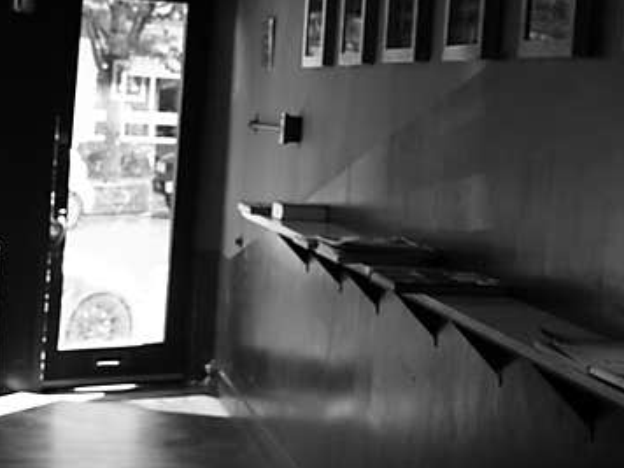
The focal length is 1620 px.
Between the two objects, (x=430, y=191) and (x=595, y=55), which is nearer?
(x=595, y=55)

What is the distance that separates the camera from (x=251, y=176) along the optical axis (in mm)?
7911

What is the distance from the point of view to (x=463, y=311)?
12.4 ft

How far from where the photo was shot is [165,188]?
8.86m

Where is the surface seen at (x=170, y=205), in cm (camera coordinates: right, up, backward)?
(-78, 15, -889)

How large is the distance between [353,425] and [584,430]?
2.15 m

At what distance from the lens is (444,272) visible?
4.29 metres

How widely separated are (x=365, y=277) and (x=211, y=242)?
382 cm

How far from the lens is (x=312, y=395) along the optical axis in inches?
249

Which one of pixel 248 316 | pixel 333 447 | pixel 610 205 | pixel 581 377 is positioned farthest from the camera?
pixel 248 316

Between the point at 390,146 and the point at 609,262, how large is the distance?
1900 millimetres

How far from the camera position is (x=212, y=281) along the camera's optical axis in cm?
870

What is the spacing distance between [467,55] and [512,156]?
43 cm

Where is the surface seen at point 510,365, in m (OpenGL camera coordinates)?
(0.50, -0.33, -4.07)

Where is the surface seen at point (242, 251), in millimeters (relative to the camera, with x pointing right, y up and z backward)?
(-342, -87, -7984)

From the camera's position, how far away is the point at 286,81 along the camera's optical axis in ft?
23.5

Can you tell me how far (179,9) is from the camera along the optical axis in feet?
28.7

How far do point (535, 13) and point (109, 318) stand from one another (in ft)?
16.7

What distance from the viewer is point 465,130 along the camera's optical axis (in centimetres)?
467

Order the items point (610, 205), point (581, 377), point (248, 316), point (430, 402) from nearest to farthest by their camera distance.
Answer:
point (581, 377), point (610, 205), point (430, 402), point (248, 316)

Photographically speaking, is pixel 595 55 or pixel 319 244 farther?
pixel 319 244

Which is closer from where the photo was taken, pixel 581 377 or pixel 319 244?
pixel 581 377

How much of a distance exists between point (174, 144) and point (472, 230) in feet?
14.7
